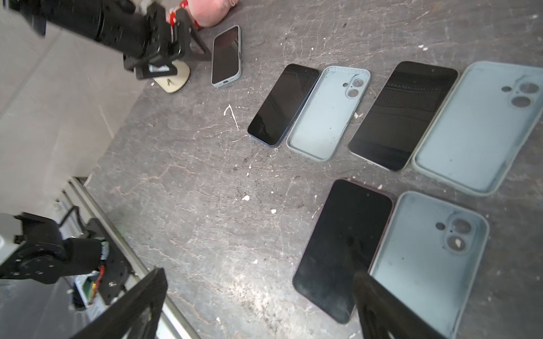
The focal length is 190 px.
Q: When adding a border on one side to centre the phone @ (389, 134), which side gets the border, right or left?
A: right
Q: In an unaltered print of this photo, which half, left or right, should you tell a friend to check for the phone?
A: right
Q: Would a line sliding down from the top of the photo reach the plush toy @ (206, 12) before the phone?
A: yes
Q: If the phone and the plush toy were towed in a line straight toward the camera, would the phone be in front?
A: yes
